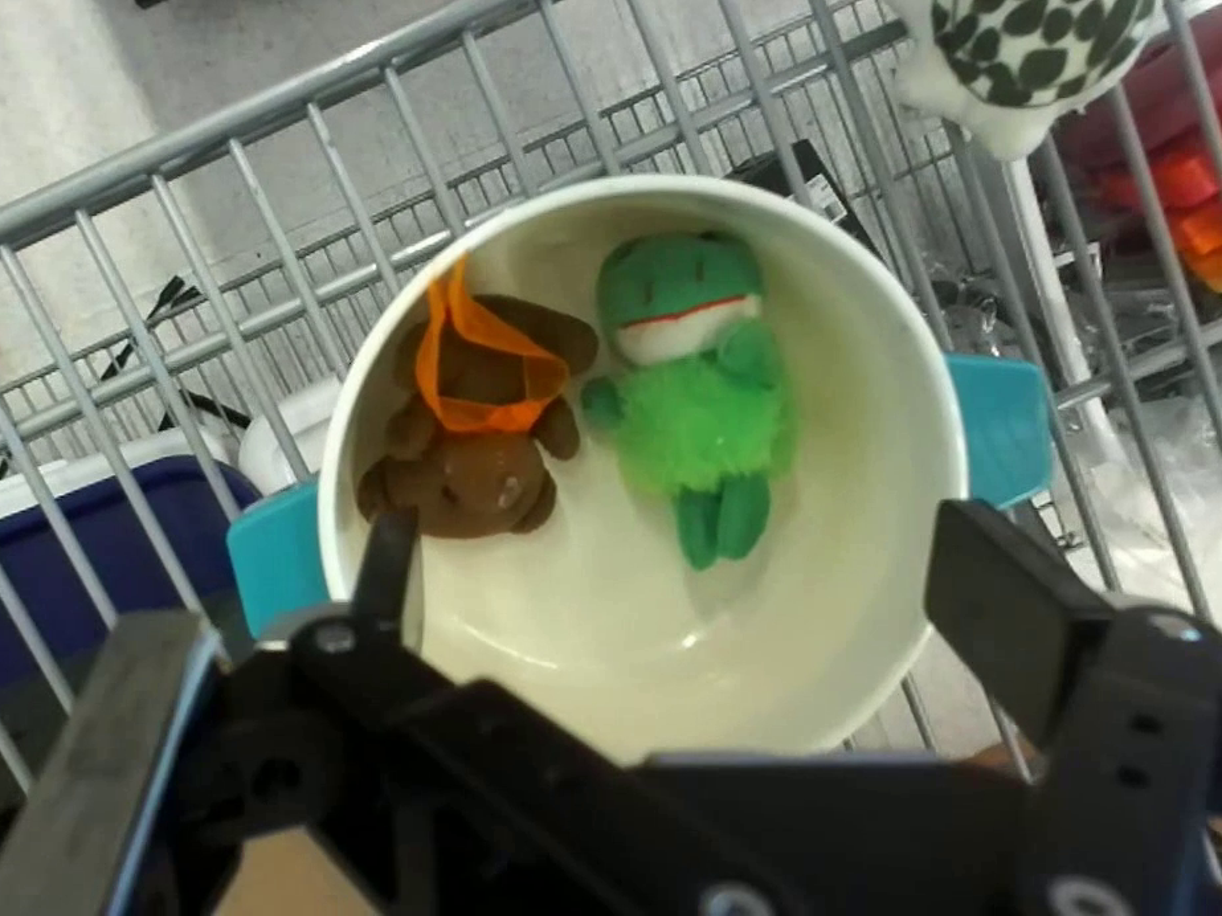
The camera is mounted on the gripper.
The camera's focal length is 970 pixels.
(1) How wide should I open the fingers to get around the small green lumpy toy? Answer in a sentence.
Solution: The true width of the small green lumpy toy is 43 mm.
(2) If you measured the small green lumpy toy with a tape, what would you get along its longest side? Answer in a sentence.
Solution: The estimate for the length of the small green lumpy toy is 72 mm.
